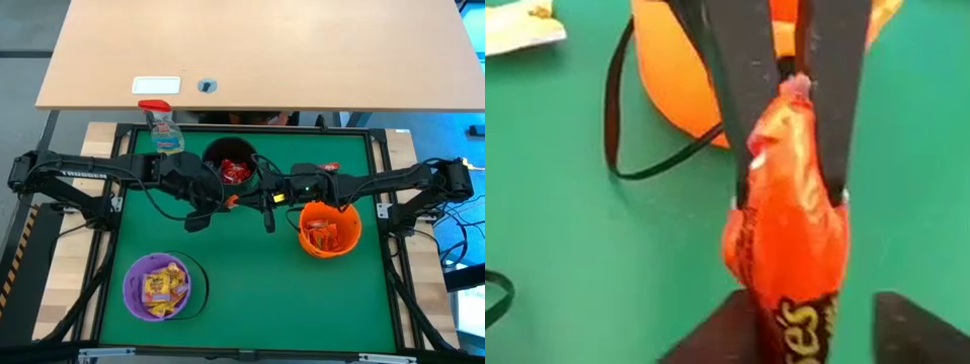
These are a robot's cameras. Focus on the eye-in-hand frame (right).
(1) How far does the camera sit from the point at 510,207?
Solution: Roughly 37.1 centimetres.
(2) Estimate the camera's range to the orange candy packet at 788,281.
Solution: It's 9.1 centimetres away.
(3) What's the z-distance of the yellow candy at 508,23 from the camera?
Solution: Roughly 43.7 centimetres from the viewpoint.
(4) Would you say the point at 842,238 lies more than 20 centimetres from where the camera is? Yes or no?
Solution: no
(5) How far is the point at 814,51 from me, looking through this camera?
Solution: That's 9.3 centimetres.
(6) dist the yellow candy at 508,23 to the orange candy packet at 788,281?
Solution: Straight line: 41.0 centimetres.
